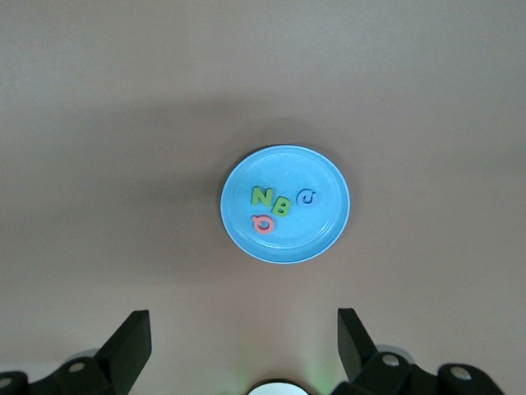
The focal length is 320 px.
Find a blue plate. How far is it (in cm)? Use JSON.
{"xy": [324, 234], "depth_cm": 51.9}
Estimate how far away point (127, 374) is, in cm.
12.3
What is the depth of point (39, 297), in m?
0.59
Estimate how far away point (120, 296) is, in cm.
58.8
